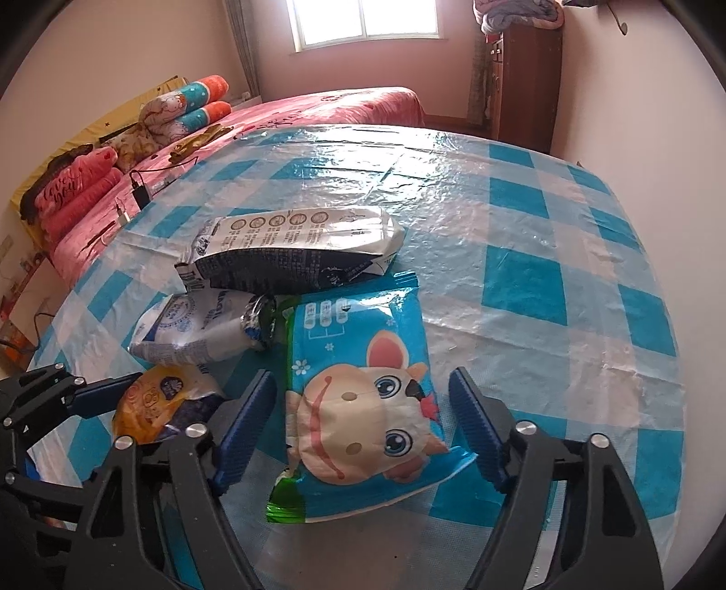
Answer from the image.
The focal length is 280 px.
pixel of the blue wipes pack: (368, 400)
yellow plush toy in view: N
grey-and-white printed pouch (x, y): (295, 250)
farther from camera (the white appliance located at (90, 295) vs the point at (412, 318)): Not in this picture
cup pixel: Cup not visible
